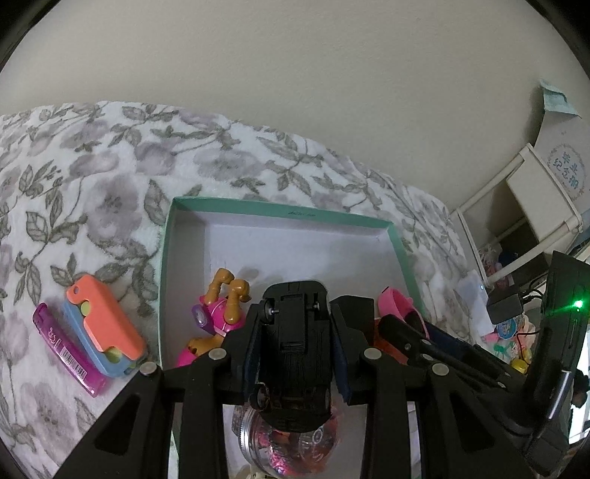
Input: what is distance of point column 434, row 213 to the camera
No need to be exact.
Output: 39 cm
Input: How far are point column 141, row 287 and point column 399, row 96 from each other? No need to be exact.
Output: 41 cm
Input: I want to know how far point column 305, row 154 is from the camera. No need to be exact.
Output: 30 cm
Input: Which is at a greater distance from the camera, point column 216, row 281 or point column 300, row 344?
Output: point column 216, row 281
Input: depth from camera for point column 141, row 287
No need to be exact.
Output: 14 cm
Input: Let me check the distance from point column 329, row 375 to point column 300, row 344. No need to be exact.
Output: 2 cm
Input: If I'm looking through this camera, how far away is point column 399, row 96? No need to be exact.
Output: 28 cm
